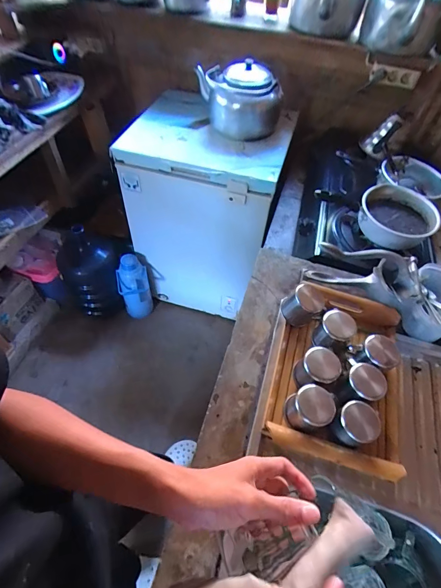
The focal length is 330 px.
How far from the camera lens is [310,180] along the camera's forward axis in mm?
1177

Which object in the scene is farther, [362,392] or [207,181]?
[207,181]

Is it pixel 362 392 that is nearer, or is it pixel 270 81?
pixel 362 392

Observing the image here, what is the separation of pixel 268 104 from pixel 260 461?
3.669 feet

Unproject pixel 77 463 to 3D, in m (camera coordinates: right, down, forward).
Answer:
(-0.144, 0.170, 0.332)

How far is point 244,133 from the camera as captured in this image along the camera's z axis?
45.45 inches

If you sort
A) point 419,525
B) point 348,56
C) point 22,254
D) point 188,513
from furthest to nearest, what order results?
point 22,254 → point 348,56 → point 419,525 → point 188,513

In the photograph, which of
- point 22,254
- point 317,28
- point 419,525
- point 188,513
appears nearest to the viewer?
point 188,513

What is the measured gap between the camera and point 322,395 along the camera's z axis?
21.91 inches

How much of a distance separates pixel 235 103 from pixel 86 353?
1.256 m

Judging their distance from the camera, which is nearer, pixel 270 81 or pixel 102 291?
pixel 270 81

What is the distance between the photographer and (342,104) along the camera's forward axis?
4.298ft

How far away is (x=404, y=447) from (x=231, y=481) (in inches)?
16.28

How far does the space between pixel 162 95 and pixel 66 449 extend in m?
1.450

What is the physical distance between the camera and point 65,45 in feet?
5.366

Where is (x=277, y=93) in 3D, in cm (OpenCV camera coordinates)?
(19.2, -67.1, 111.1)

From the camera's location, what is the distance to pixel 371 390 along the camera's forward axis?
0.557 metres

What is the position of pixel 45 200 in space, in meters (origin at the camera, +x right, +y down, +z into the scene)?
(-0.752, -0.403, 1.427)

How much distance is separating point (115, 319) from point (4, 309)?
0.482m

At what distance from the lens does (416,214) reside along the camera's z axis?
914 millimetres

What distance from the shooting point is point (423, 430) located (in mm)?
602

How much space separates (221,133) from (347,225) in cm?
58.9

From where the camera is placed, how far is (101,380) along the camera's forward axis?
1.552 meters
